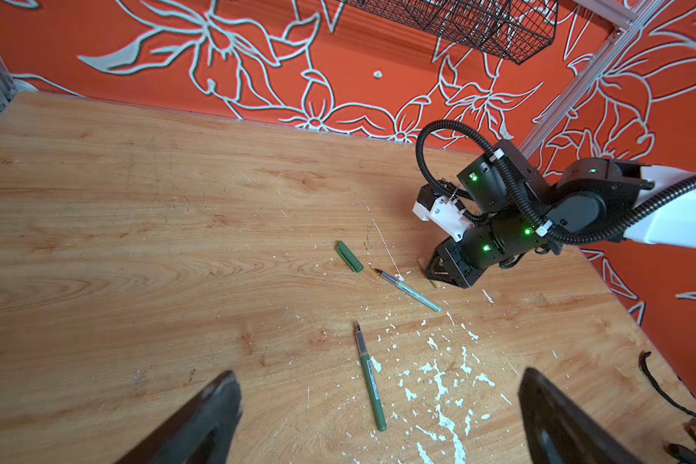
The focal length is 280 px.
The lateral correction needed for the dark green pen near [358, 334] is to the left.
The approach depth from the fingertips to the dark green pen near [358, 334] is about 22 cm.
